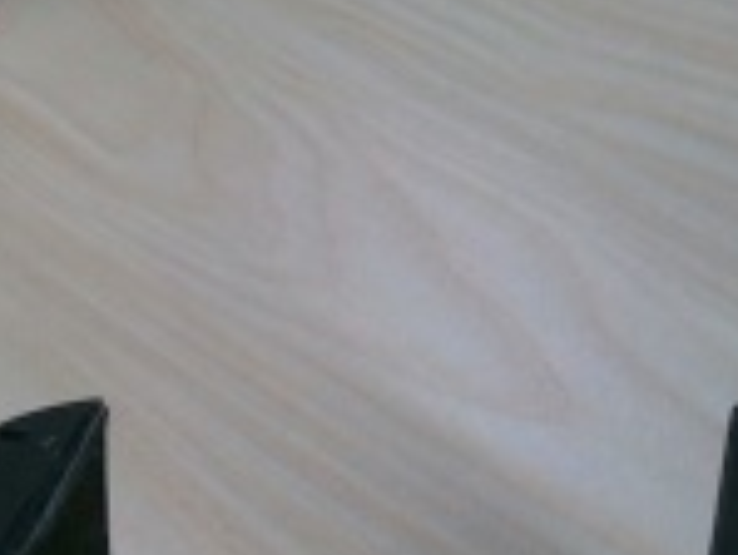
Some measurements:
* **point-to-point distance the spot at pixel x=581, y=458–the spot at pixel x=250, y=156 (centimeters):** 10
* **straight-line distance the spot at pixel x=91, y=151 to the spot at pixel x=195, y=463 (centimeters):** 9
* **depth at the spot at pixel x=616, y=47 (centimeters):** 23
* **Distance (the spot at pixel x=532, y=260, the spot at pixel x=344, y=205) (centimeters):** 4
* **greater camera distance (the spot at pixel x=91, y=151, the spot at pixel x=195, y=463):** spot at pixel x=91, y=151
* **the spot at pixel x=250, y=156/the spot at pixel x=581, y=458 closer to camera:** spot at pixel x=581, y=458
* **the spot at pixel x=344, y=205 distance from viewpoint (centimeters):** 23
